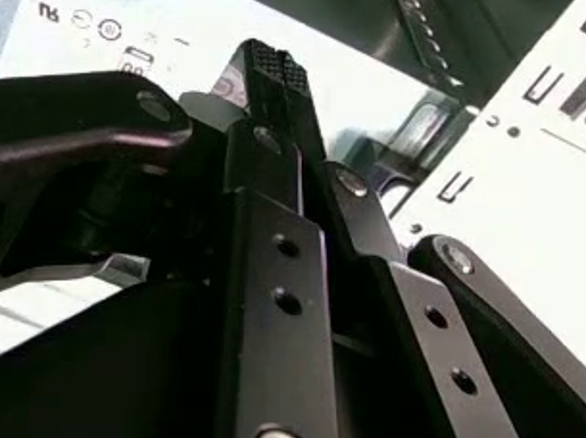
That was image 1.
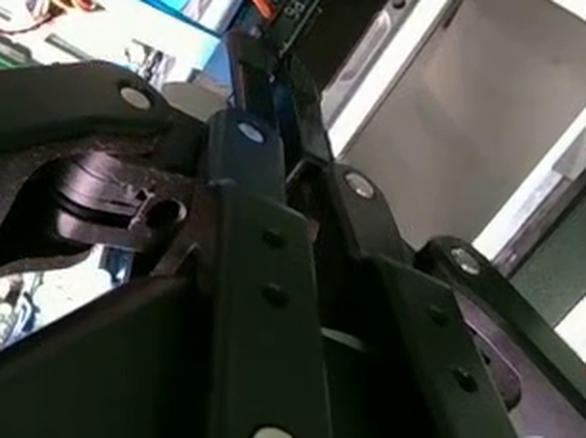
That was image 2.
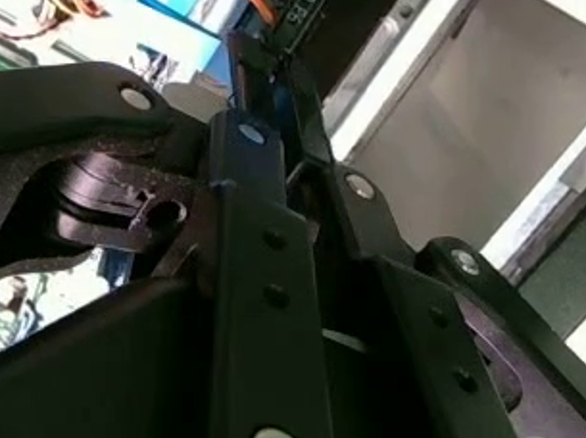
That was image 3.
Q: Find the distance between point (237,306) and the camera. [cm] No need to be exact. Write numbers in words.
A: Eight centimetres.
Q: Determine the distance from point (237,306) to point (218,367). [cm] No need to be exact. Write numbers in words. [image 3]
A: One centimetre.
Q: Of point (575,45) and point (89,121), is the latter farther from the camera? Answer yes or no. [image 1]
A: No.
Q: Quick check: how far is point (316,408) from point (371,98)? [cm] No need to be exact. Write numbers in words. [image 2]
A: Eleven centimetres.
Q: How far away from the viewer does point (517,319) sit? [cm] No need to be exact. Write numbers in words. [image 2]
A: Twelve centimetres.
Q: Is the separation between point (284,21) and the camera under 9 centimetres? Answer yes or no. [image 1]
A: No.
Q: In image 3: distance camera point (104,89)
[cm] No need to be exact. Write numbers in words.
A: Eleven centimetres.
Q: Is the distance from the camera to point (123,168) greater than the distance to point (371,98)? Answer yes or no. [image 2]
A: No.
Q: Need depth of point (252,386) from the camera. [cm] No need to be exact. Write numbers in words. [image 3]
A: Seven centimetres.
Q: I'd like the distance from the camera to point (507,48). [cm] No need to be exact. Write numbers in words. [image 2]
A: Twenty-five centimetres.
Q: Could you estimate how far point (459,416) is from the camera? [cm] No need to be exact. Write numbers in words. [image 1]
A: Eight centimetres.
